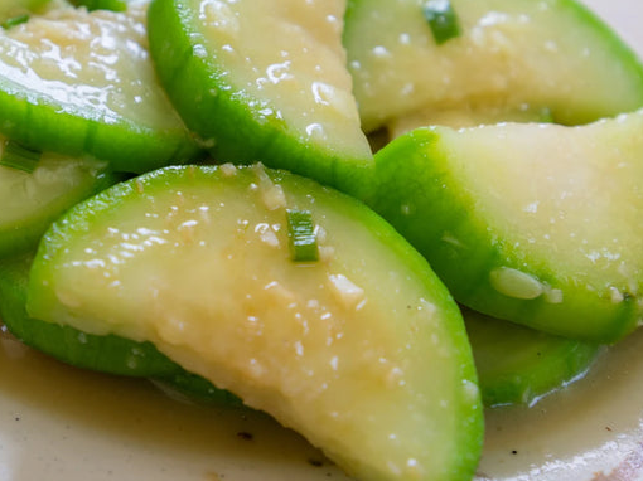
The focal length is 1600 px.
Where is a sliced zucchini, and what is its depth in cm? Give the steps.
Position in the image: (283, 316)
Endpoints: (73, 208), (479, 424)
Apparent span = sqrt((479 - 73)^2 + (424 - 208)^2) = 460 px
Physical span: about 6.3 cm
Depth = focal length * physical span / apparent span = 1600 * 6.3 / 460 = 21.9 cm
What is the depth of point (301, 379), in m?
0.215
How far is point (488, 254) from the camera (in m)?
0.232
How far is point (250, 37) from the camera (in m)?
0.252
